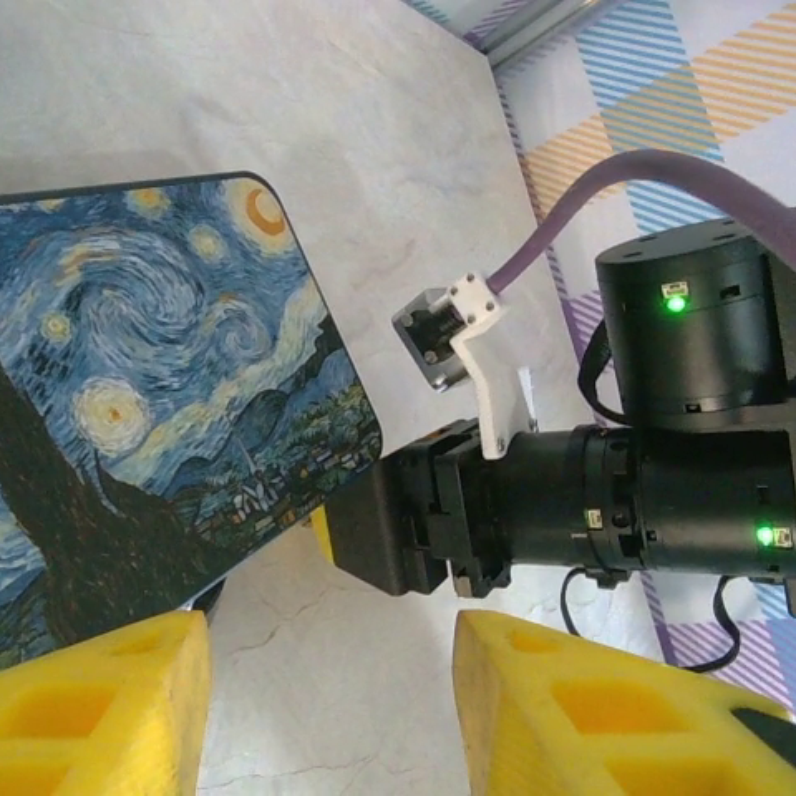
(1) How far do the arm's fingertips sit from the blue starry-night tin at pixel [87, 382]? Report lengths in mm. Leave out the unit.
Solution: 121
